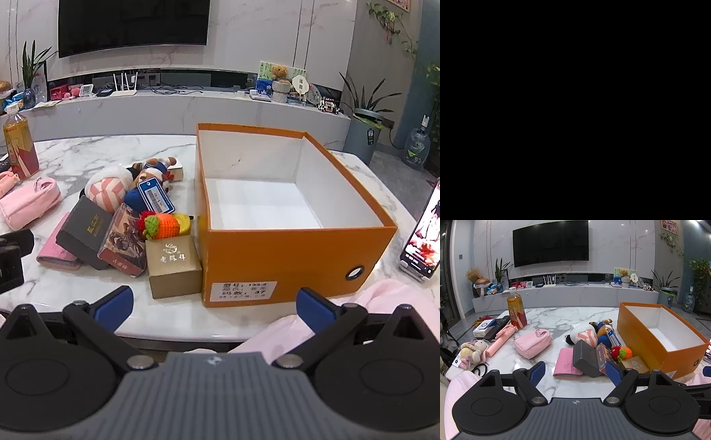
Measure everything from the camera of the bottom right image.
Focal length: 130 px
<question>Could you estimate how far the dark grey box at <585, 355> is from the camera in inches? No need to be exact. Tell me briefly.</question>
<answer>Approximately 11 inches.</answer>
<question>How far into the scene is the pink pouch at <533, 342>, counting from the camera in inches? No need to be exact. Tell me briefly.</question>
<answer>Around 14 inches.</answer>
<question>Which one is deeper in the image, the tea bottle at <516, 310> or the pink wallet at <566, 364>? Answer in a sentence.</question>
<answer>That would be the tea bottle.</answer>
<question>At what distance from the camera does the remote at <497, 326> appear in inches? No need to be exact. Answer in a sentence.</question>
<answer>It's roughly 17 inches from the lens.</answer>
